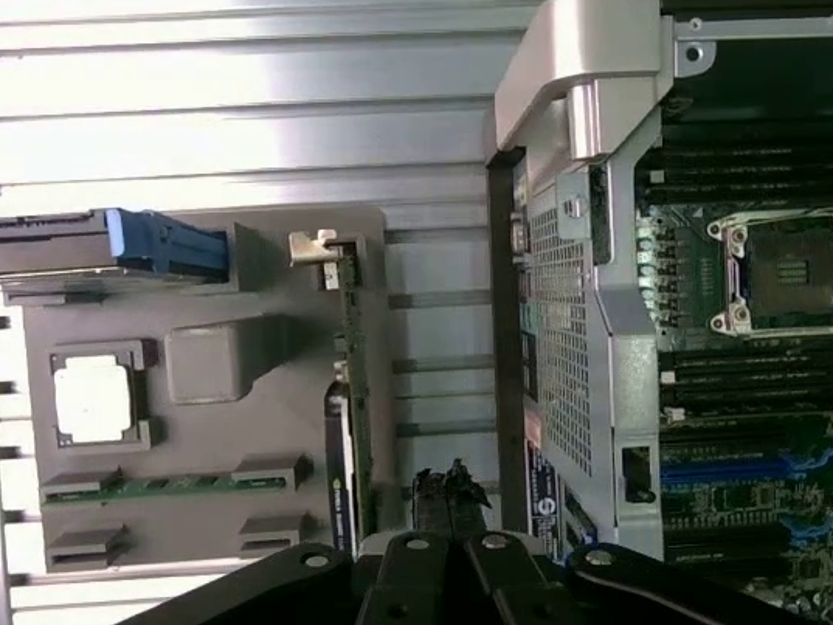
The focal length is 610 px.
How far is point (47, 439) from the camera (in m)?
0.362
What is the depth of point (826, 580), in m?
0.370
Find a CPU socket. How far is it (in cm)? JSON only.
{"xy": [790, 261], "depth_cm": 36.1}
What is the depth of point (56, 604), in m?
0.375
